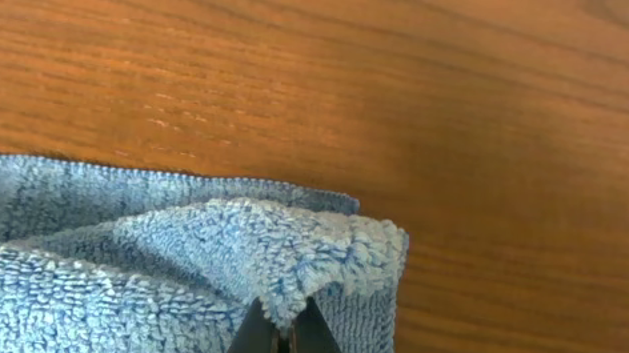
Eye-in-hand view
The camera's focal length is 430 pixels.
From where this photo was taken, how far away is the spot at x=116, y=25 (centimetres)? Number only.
18.3
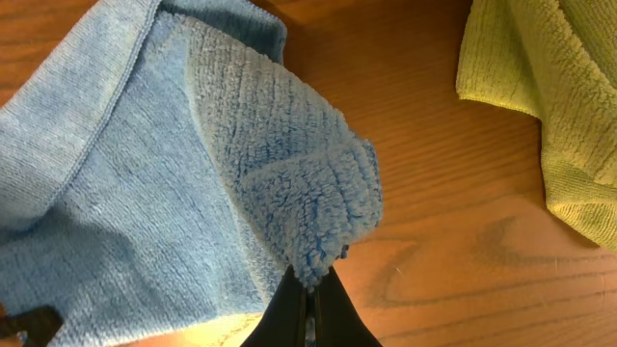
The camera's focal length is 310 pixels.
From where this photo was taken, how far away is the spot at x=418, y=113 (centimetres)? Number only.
23.3
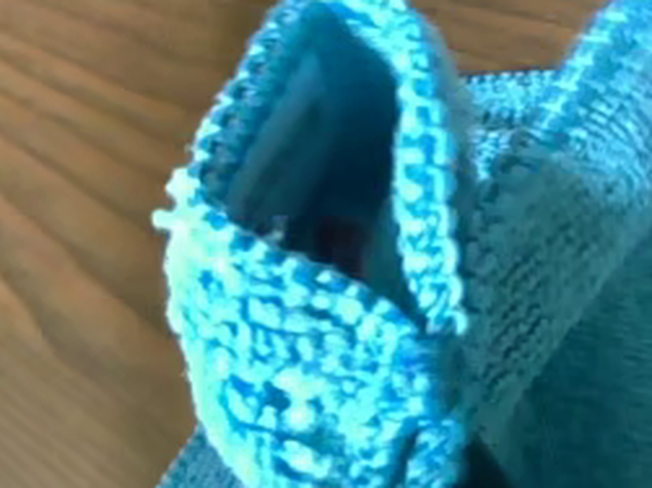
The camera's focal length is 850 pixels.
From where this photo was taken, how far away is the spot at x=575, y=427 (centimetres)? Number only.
14.1
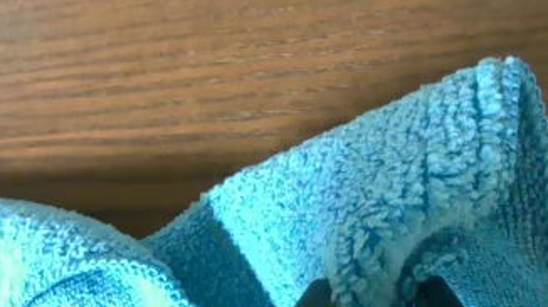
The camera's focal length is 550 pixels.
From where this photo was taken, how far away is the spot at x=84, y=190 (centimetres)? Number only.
21.5
